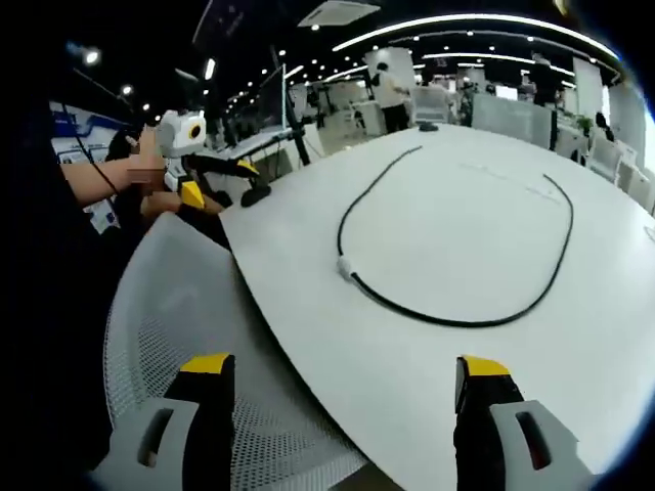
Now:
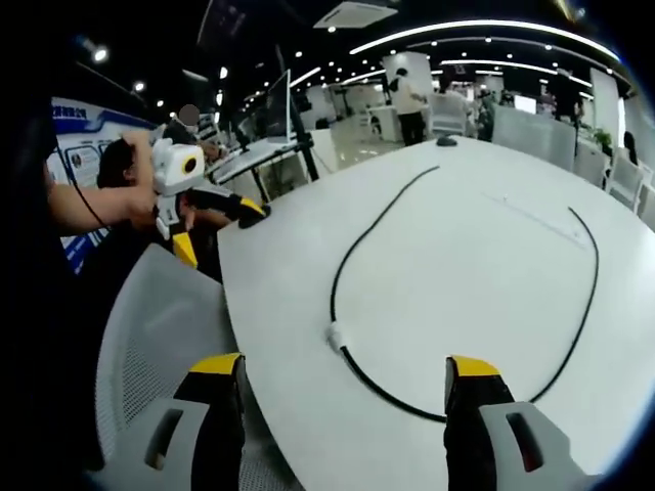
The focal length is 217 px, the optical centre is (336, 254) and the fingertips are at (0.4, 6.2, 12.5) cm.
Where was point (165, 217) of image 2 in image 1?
[173, 171]
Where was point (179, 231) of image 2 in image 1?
[188, 180]
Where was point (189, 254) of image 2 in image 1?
[199, 198]
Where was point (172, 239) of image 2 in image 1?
[181, 186]
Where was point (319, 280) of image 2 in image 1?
[324, 231]
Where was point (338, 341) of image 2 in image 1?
[348, 269]
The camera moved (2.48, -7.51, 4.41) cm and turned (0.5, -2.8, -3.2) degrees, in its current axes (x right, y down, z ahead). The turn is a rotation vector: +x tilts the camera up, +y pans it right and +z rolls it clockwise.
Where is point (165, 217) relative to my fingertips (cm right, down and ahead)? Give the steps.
Same point in image 1: (173, 171)
Lens distortion: too large to triangulate
Estimated depth: about 21.3 cm
Right of the camera: about -22.2 cm
Down from the camera: about -4.8 cm
From the fingertips = (right, down, depth) - fingertips = (-22.2, -4.8, 21.3) - (0.4, 6.2, 12.5) = (-22.6, -11.0, 8.8) cm
Between the fingers? no
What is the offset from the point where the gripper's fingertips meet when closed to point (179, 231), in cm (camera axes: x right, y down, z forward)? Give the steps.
Same point in image 1: (188, 180)
Lens distortion: too large to triangulate
Estimated depth: about 21.4 cm
Right of the camera: about -19.3 cm
Down from the camera: about -2.8 cm
From the fingertips = (right, down, depth) - fingertips = (-19.3, -2.8, 21.4) - (0.4, 6.2, 12.5) = (-19.7, -9.0, 8.9) cm
Between the fingers? no
